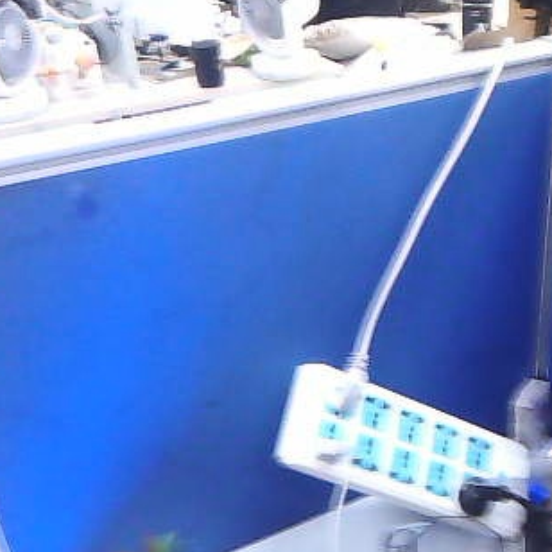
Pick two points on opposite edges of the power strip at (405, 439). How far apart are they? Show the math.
Physical size ≈ 9.7 cm
Edge pixels: (385, 494), (419, 404)
Size in pixels = √((419 - 385)² + (494 - 404)²) = 96 px
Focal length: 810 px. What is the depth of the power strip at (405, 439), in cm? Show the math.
Depth = focal length · physical size / size in pixels = 810 · 9.7 / 96 = 81.8 cm
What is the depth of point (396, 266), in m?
0.76
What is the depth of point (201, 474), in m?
0.78
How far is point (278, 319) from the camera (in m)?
0.73
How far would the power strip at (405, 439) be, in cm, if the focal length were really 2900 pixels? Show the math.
Depth = focal length · physical size / size in pixels = 2900 · 9.7 / 96 = 293.0 cm
